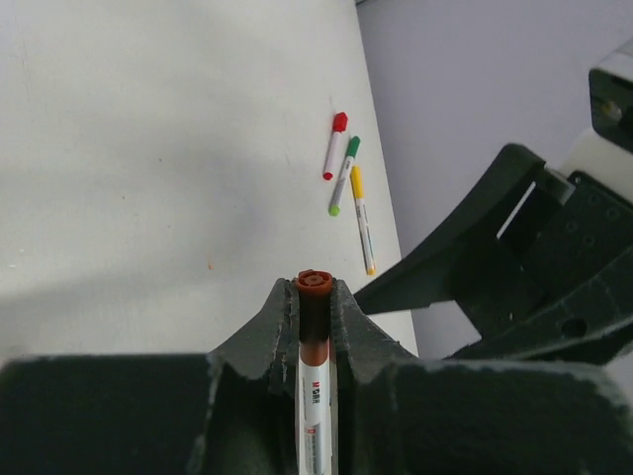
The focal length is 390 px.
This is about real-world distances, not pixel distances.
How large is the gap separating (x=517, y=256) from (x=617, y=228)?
0.167ft

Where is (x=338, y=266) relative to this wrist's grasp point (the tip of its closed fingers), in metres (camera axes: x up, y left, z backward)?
(-0.010, -0.024, -0.284)

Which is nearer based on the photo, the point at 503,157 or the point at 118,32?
the point at 503,157

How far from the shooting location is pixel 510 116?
22.42 inches

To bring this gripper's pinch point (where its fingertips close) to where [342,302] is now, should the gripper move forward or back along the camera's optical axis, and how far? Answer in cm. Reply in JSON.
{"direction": "back", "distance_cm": 3.5}

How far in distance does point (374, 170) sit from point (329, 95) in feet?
0.468

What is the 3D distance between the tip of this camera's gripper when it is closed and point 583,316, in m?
0.104

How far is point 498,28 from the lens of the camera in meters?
0.565

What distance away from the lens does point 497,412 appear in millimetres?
31

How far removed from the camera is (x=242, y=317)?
28.7 cm

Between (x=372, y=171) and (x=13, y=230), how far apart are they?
1.524 feet

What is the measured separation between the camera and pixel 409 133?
64.1 cm

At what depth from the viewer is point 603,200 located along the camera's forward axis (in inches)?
6.52

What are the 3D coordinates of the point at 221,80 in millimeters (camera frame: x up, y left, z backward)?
(126, 75, -303)

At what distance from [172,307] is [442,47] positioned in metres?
0.581

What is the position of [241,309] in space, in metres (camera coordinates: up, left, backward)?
(-0.050, 0.056, -0.287)

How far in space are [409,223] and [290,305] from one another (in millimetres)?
570

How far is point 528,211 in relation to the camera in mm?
206

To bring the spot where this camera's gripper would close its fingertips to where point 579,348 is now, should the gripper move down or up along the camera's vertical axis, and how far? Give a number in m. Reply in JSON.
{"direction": "down", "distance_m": 0.027}

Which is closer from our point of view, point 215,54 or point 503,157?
point 503,157

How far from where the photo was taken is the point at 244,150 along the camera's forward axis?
31.7cm

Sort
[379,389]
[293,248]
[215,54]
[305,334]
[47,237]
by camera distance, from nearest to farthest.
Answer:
[379,389], [305,334], [47,237], [215,54], [293,248]

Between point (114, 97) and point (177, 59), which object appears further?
point (177, 59)

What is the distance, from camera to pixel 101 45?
21.8cm

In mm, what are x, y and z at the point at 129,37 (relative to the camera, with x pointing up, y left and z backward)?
(125, 115, -234)

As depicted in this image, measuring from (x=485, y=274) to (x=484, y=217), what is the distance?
0.042m

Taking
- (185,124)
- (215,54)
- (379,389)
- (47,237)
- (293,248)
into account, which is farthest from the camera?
(293,248)
